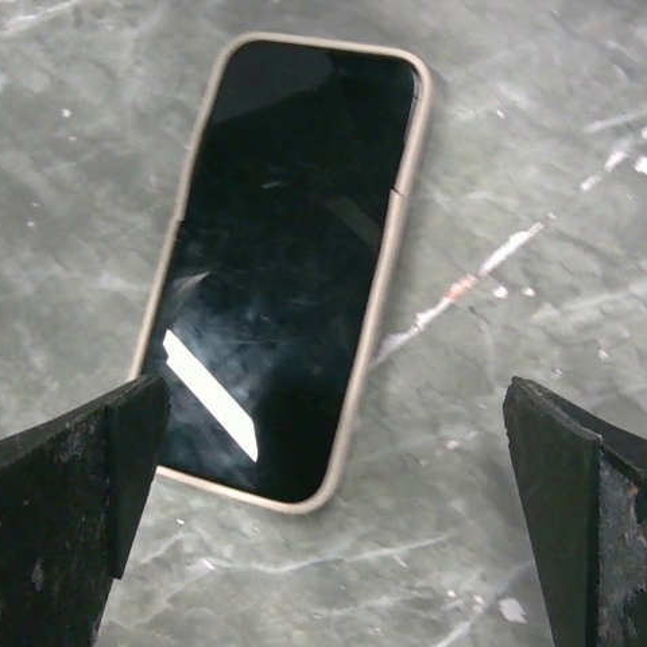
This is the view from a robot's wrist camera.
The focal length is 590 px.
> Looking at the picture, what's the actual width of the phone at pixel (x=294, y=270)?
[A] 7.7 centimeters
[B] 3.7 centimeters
[A] 7.7 centimeters
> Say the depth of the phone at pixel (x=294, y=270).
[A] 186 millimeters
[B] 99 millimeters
[A] 186 millimeters
